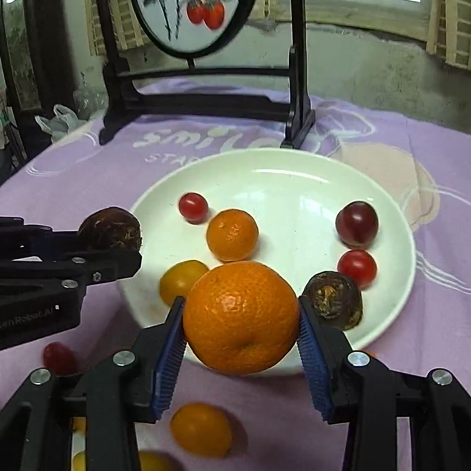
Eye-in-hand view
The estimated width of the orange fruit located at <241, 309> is 0.04 m.
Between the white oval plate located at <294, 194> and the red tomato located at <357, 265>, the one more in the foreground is the red tomato.
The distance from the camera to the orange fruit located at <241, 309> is 0.09 m.
